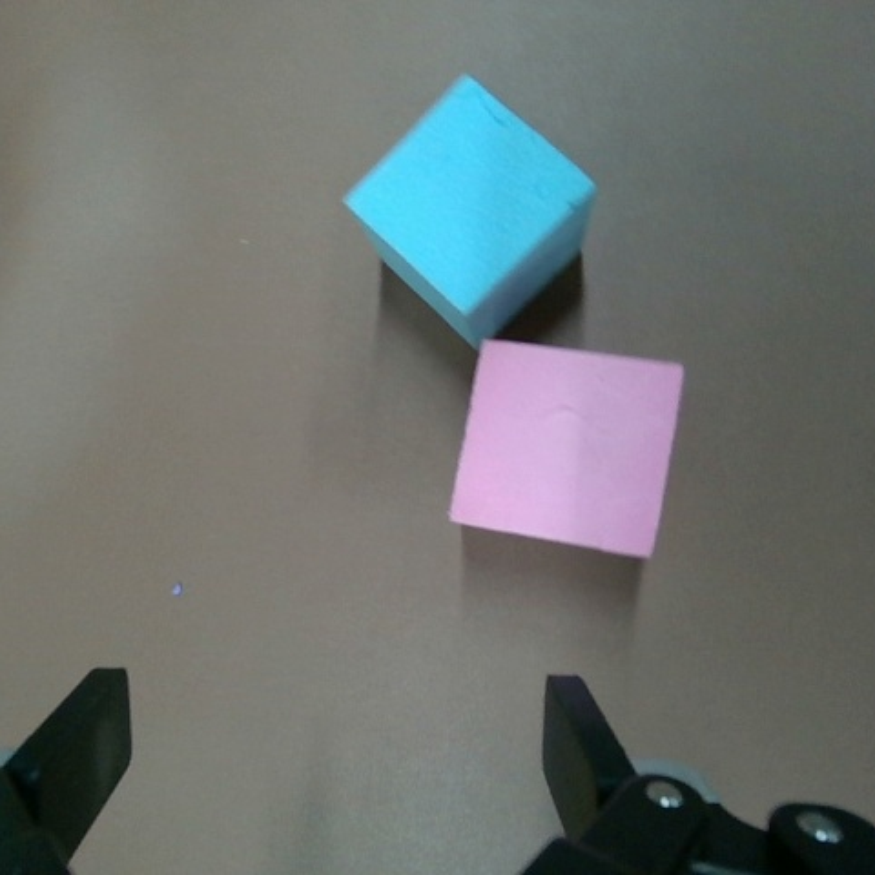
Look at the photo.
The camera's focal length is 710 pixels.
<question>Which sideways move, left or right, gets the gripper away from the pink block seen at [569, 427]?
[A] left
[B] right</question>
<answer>A</answer>
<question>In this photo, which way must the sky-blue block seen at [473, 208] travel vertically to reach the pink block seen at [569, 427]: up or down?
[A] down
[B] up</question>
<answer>A</answer>
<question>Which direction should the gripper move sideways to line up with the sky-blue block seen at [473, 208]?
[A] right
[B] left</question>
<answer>A</answer>
